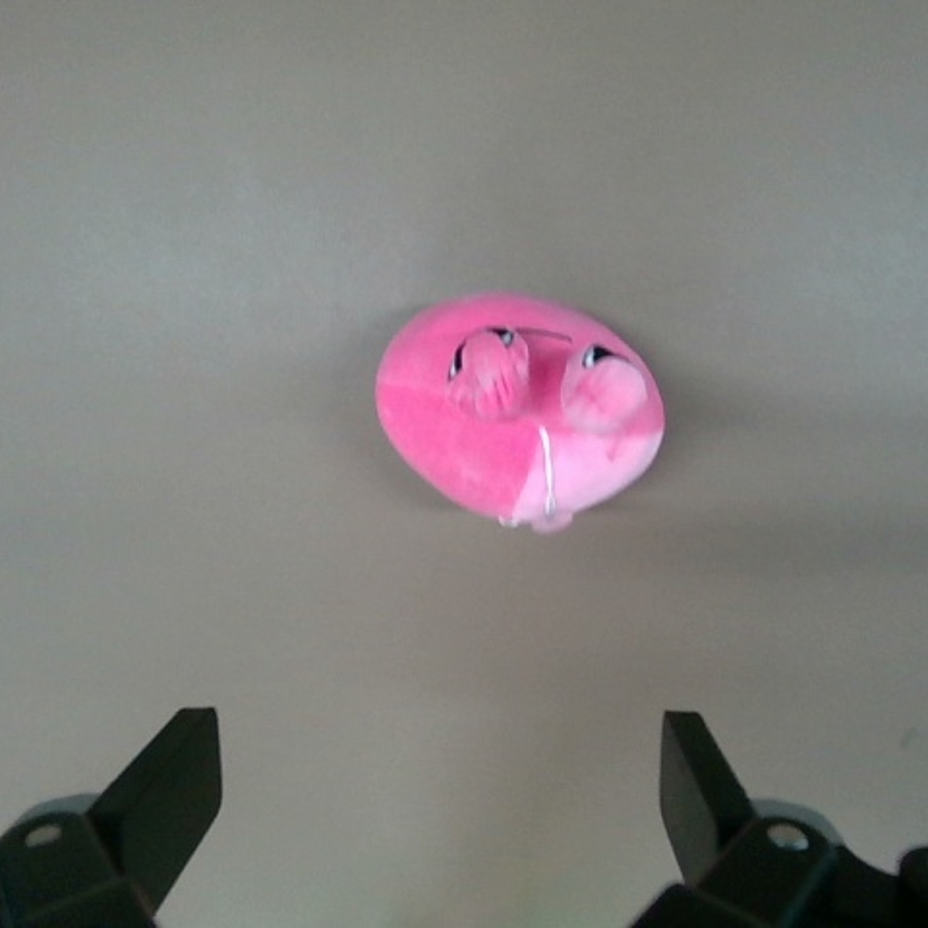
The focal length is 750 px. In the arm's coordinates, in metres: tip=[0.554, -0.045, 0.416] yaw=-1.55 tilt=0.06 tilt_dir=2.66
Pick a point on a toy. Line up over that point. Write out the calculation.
Toy: at (517, 405)
Where the gripper would land: (486, 499)
Gap right in the image ≈ 0.019 m
Gap up in the image ≈ 0.062 m
Image right, in the arm's axes = (cos(yaw), sin(yaw)) = (cos(-1.55), sin(-1.55)) = (0.021, -1.000)
Image up, in the arm's axes = (-sin(yaw), cos(yaw)) = (1.000, 0.021)
Move = gap right × image right + gap up × image up = 0.019 × (0.021, -1.000) + 0.062 × (1.000, 0.021) = (0.062, -0.018) m
Target = tip + move = (0.554, -0.045) + (0.062, -0.018) = (0.616, -0.063) m
Distance to move = √(0.062² + (-0.018)²) = 0.065 m
Lined up before moving (within 0.02 m)? 0.065 ≥ 0.02, so no
